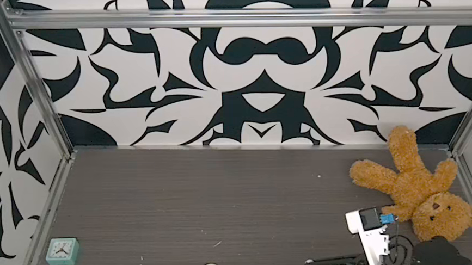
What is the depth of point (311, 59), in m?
1.060
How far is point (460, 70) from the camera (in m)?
1.097
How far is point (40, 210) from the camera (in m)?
1.161
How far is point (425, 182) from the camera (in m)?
1.043
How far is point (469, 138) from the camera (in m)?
1.225
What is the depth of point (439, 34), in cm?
101.3
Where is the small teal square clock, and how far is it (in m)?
(64, 251), 0.990 m
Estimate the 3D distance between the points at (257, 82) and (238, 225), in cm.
38.7
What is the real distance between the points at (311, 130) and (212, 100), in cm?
31.7
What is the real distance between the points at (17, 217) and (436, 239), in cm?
96.2
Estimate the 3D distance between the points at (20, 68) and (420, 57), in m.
1.016
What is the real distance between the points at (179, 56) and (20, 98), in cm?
42.0
